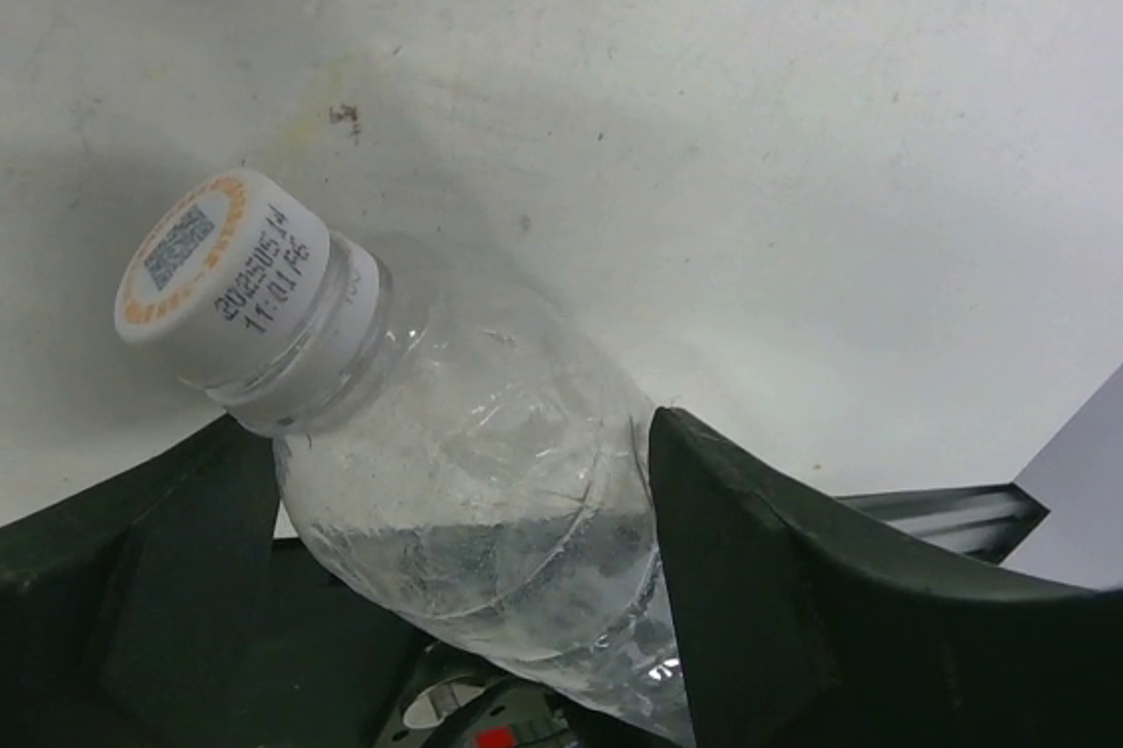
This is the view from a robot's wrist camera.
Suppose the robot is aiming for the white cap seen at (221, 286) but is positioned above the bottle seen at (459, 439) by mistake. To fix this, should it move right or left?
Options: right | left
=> left
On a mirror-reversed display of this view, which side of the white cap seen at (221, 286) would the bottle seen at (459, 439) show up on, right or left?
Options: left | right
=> left
